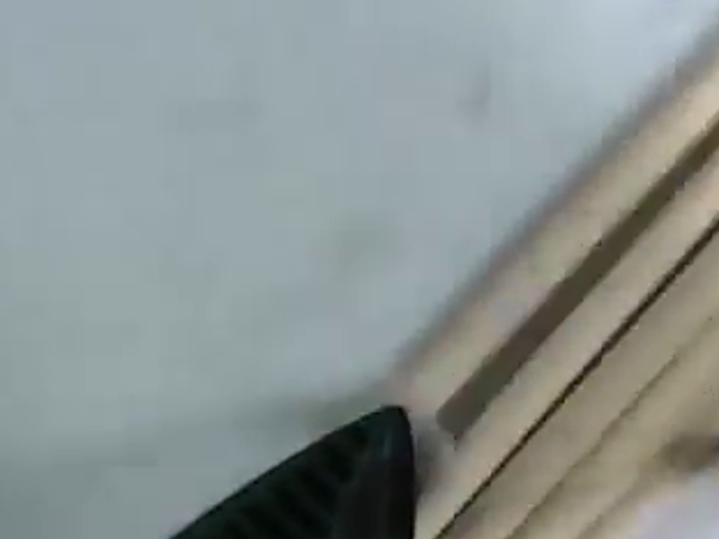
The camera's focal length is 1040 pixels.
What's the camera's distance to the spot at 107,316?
I'd estimate 5.4 in.
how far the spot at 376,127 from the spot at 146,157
1.1 in
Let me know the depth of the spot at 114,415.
The camera is 5.5 in from the spot at 114,415.
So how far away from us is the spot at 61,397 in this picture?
The depth is 5.5 in.
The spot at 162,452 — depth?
Somewhere near 5.5 in.
